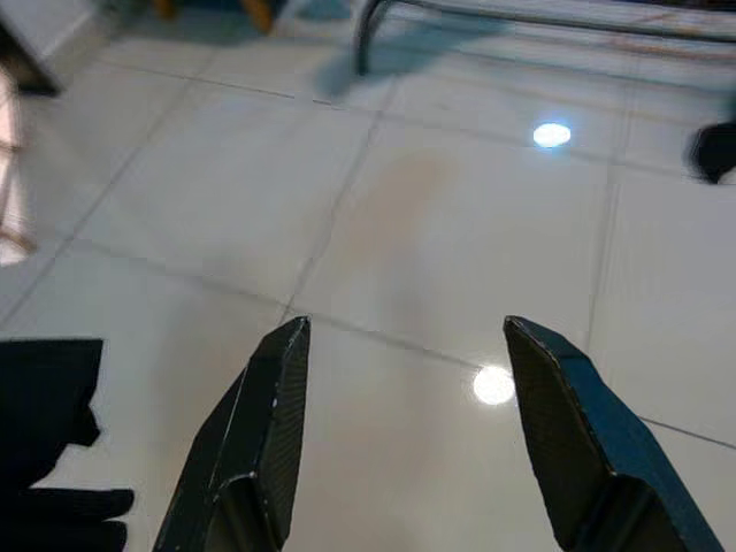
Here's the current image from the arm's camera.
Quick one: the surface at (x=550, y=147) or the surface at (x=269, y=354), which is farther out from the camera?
surface at (x=550, y=147)
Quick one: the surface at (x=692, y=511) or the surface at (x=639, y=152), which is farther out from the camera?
surface at (x=639, y=152)
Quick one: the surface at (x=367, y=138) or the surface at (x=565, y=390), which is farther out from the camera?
surface at (x=367, y=138)
